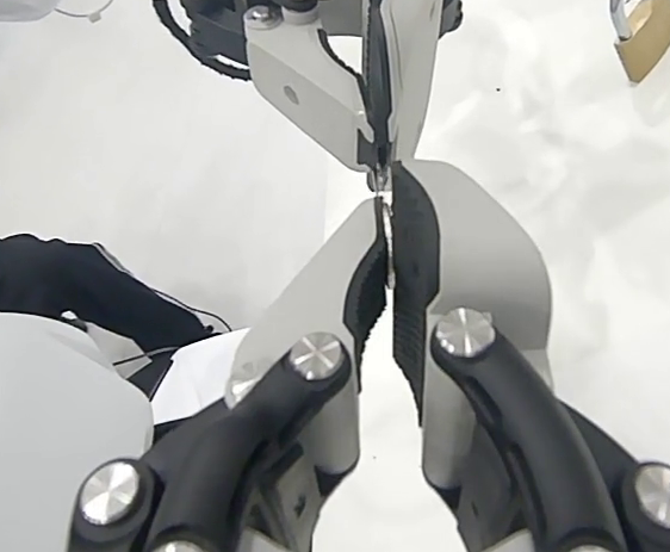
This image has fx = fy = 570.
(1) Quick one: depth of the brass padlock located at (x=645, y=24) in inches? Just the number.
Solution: 11.0
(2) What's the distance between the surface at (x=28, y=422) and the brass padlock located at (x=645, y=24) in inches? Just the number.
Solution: 18.3
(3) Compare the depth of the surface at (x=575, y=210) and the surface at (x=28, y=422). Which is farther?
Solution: surface at (x=28, y=422)
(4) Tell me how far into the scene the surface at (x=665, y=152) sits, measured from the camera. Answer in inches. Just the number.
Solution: 10.9
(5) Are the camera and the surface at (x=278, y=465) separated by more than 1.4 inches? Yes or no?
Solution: Yes
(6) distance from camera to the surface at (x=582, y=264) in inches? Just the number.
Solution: 11.2
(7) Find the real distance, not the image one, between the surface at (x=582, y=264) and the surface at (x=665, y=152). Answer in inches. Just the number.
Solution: 2.9
